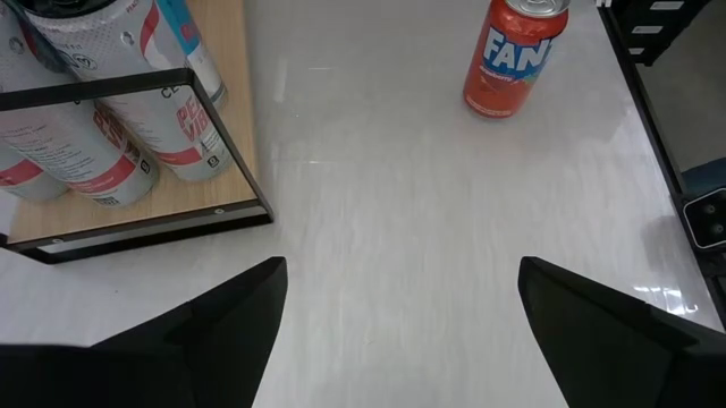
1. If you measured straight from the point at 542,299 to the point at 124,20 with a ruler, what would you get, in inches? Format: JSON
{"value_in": 8.6}
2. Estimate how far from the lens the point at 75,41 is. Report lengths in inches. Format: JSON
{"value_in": 6.9}
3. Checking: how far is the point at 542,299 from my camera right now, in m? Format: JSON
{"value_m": 0.093}
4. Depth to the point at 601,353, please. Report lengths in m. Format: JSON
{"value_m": 0.073}
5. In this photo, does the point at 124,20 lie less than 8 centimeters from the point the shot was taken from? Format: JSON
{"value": false}
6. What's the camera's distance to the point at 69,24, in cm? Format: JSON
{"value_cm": 17.0}
